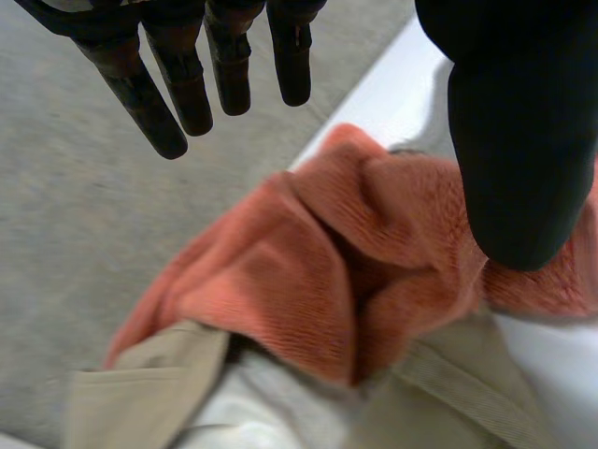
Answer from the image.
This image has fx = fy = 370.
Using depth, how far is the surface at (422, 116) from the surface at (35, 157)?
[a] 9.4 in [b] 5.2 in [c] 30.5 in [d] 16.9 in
[d]
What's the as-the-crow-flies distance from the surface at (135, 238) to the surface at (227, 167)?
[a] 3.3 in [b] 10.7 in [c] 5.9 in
[c]
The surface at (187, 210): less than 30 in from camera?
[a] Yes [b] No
[a]
